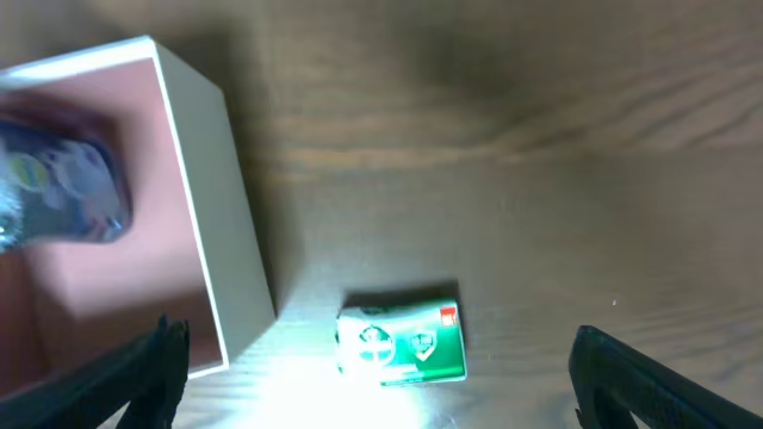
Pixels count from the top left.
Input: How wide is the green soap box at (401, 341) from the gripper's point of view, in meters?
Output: ~0.053 m
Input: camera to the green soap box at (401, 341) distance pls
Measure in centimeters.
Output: ~26.9 cm
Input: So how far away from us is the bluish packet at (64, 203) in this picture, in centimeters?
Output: ~24.4 cm
